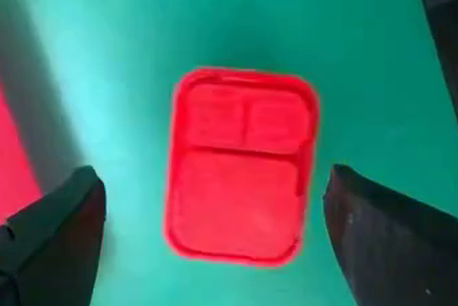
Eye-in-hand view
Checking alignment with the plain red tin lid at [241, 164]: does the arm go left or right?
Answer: right
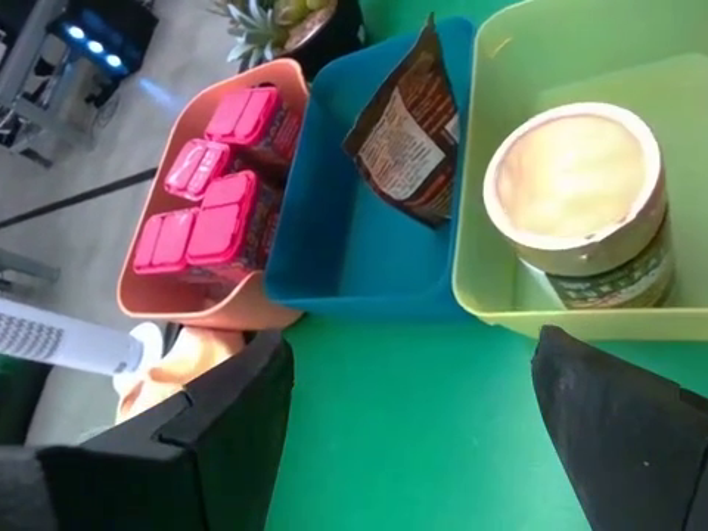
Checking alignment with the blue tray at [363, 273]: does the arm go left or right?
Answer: left
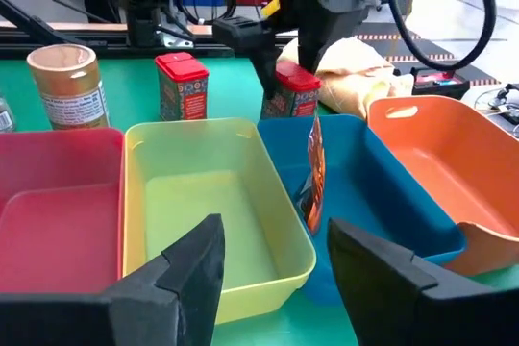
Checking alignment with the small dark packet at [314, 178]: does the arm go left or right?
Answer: right
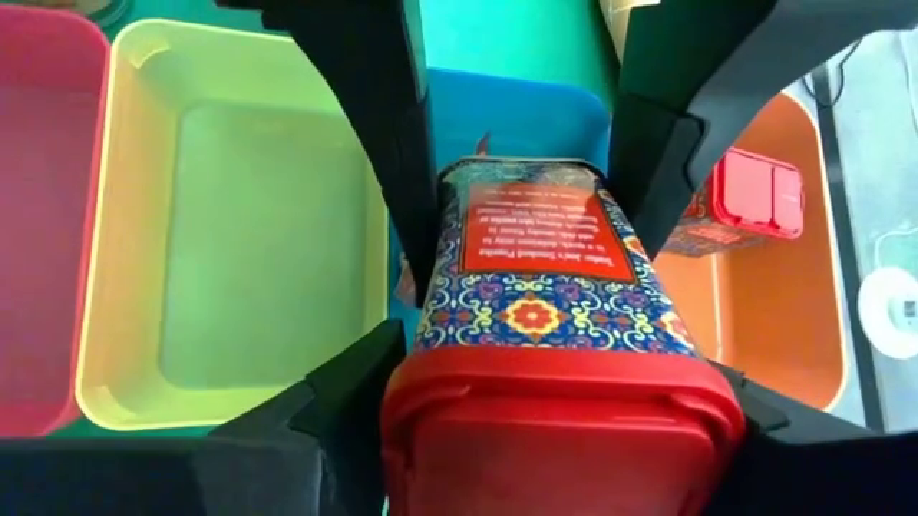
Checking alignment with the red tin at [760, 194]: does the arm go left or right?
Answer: right
